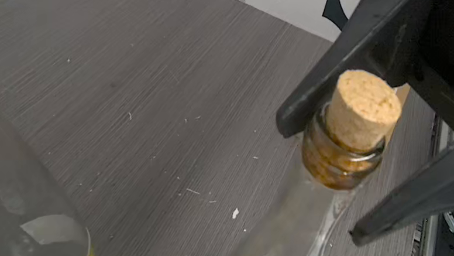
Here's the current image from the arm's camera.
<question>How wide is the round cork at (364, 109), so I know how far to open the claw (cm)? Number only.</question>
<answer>2.1</answer>
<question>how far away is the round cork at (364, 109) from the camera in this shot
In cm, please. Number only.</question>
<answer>12.6</answer>
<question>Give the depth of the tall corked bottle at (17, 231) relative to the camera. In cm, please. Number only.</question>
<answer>22.0</answer>
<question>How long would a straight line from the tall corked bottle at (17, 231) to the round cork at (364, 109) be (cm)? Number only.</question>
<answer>20.7</answer>
